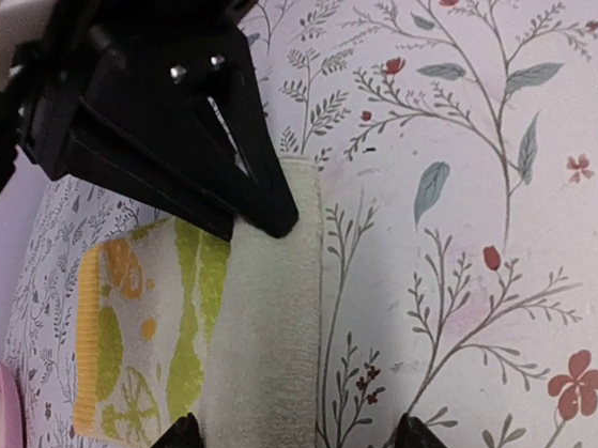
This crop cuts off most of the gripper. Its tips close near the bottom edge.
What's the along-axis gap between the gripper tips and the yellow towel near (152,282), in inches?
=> 3.5 inches
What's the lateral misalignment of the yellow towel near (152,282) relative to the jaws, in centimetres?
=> left by 7.5 centimetres
